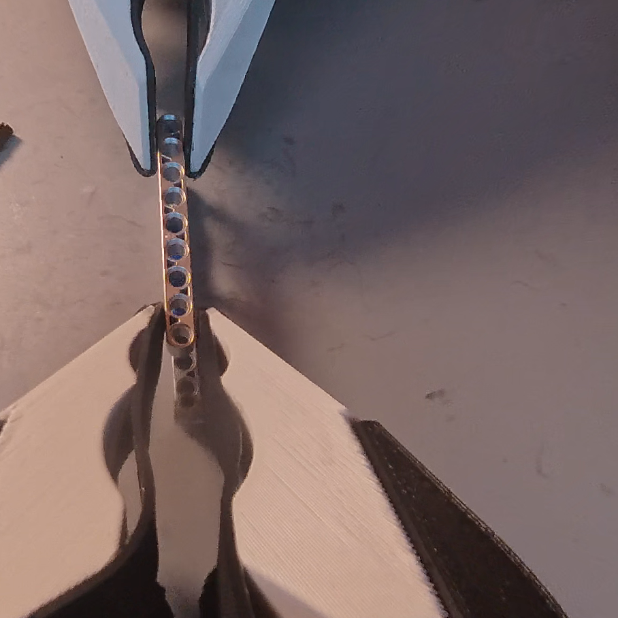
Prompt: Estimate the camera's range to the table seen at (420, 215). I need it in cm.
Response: 19.9 cm.

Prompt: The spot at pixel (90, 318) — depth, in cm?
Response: 16.4 cm.

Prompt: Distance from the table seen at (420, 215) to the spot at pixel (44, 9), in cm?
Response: 16.1 cm.

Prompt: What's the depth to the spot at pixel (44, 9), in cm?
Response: 20.8 cm.

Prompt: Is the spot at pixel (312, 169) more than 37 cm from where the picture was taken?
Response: No.

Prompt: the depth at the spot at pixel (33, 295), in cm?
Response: 16.3 cm.

